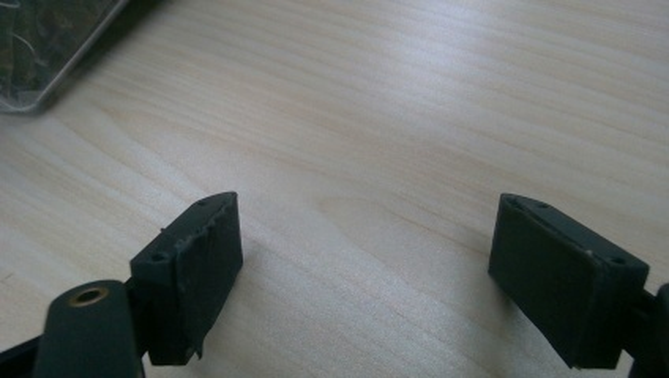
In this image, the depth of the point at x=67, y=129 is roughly 13 centimetres.
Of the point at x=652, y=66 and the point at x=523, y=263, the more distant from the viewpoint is the point at x=652, y=66.
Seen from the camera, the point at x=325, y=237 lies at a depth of 11 centimetres.
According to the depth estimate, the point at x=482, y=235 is 11 centimetres from the camera.
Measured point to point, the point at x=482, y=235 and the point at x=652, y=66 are 11 centimetres apart.
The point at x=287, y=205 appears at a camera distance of 11 centimetres.
